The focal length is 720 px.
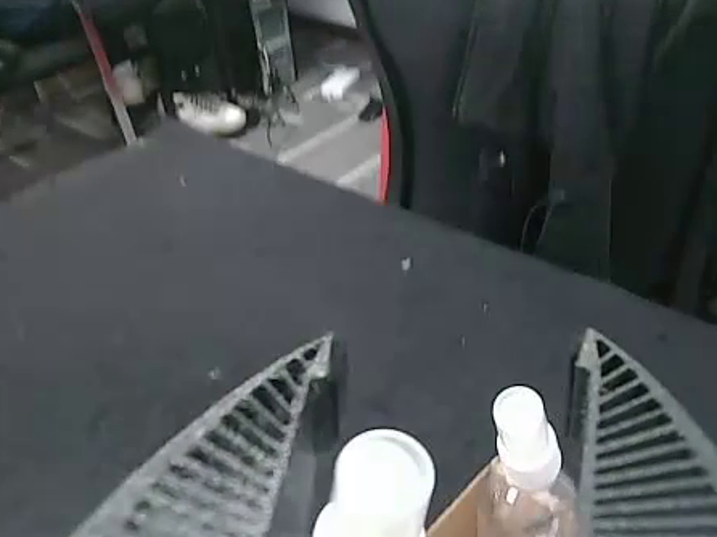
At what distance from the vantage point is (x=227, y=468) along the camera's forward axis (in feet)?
0.329

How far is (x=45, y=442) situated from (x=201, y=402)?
0.089 meters

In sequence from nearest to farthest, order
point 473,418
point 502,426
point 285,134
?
point 502,426
point 473,418
point 285,134

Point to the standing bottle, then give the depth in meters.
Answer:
(524,487), 0.274 meters

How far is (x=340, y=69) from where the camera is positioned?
2.247 metres

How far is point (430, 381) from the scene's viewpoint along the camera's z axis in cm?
45.8

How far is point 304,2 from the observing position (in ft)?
7.463

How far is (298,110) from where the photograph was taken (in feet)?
6.796

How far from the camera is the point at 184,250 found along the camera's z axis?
0.578m

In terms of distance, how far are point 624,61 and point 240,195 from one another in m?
0.336

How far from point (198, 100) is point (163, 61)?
154mm

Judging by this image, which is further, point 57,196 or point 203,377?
point 57,196

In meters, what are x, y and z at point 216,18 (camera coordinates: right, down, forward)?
(-0.369, -0.653, 1.913)

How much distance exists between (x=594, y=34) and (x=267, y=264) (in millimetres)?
310

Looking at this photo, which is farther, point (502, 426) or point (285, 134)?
point (285, 134)

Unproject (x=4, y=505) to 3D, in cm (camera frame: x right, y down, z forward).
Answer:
(-19.2, 12.9, 42.5)

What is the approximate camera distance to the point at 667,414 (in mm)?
100

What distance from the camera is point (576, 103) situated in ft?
1.903
